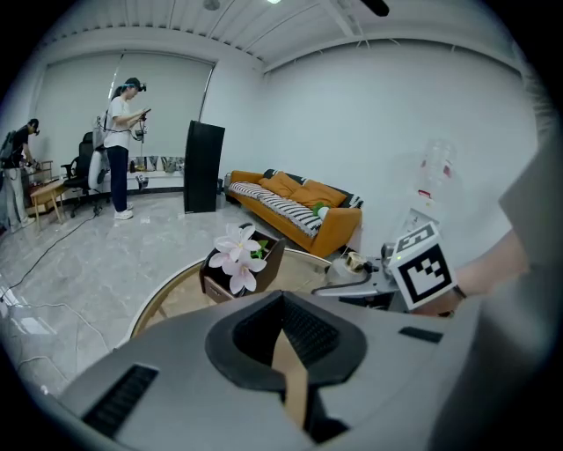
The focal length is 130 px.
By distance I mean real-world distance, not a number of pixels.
[request] Measure how far pixel (300, 122) and pixel (352, 170) are from each other. Don't use digits.
[reply] one hundred eleven centimetres
[request] Measure how far pixel (334, 120) and pixel (260, 171) are from each other. Don't use digits.
[reply] one hundred sixty centimetres
[request] Measure how far pixel (357, 288) and pixel (351, 247) are from each other. Don't use digits.
[reply] one hundred fifty centimetres
[request] Tell me the distance from the viewpoint to pixel (357, 288). Don't use digits.
[reply] sixteen centimetres
